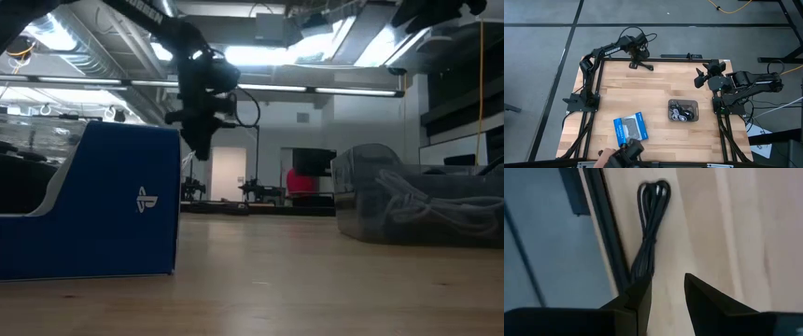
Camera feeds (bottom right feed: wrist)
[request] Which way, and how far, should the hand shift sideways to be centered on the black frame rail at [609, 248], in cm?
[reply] The left/right displacement of the black frame rail at [609, 248] relative to the tool tip is 8.0 cm left.
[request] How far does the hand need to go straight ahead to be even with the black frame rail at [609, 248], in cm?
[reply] The black frame rail at [609, 248] lies ahead of the gripper tips, along the gripper axis, by 12.3 cm.
